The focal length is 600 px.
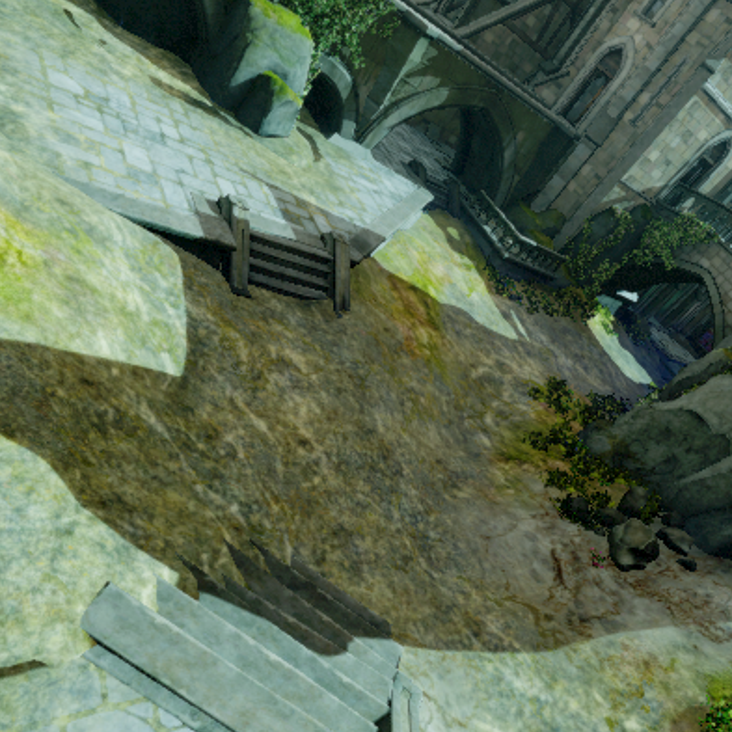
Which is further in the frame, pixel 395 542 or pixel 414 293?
pixel 414 293

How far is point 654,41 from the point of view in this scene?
27.3 m

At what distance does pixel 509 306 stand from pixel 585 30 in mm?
16742

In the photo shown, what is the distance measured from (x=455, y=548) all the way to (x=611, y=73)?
25.8m

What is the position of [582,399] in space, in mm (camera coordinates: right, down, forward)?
(8472, 1391, 22937)

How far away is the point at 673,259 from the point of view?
93.9ft

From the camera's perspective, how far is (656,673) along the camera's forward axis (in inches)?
417

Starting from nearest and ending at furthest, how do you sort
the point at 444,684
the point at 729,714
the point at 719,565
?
the point at 444,684, the point at 729,714, the point at 719,565

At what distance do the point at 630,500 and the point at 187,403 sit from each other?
1104 cm

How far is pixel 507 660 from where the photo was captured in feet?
33.2

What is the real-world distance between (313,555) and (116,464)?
11.7ft

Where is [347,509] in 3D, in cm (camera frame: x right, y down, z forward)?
(-34, 279, 1121)

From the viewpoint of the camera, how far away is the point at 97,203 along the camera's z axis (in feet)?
39.6

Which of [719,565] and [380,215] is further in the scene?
[380,215]

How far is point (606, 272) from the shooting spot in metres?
30.4

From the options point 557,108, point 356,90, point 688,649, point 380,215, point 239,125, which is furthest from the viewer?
point 557,108

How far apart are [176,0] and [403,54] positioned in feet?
24.9

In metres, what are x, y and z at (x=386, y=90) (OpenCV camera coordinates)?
(0.82, -9.98, 23.09)

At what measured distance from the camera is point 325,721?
6860mm

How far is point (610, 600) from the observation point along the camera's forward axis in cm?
1197

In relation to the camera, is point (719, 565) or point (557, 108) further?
point (557, 108)

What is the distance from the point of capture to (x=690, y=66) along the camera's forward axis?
26.3 meters

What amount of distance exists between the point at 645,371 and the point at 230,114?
78.9 ft
